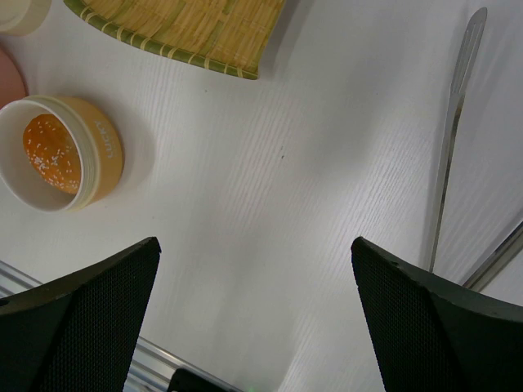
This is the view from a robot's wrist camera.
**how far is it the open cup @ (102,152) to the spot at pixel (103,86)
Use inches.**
2.8 in

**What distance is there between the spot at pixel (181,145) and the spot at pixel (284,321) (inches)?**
Somewhere around 8.5 in.

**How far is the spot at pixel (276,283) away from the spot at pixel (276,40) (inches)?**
Straight line: 9.2 in.

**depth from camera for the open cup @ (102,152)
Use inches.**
12.0 in, roughly.

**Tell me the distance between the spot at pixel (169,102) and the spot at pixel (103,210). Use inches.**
approx 6.1 in

